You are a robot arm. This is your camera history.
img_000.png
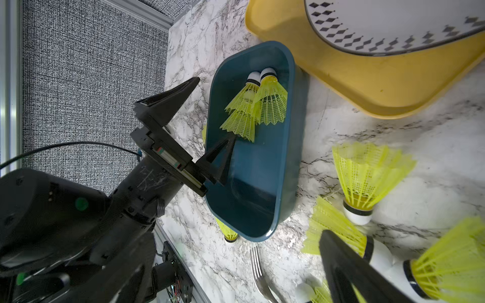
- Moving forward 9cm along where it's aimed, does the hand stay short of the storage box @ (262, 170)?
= Yes.
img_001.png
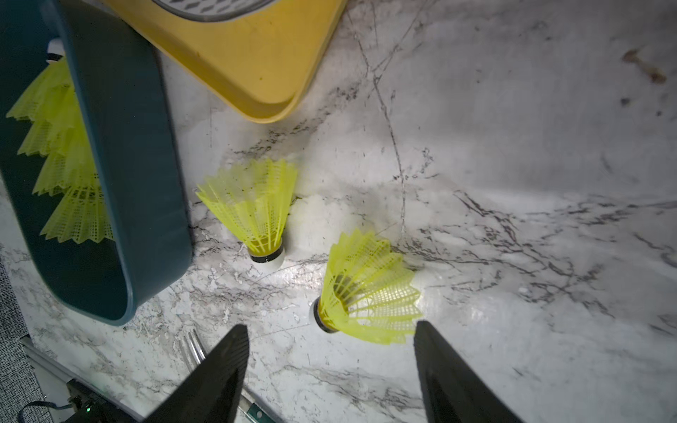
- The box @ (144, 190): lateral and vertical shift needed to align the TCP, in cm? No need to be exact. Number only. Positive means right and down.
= [-15, -1]
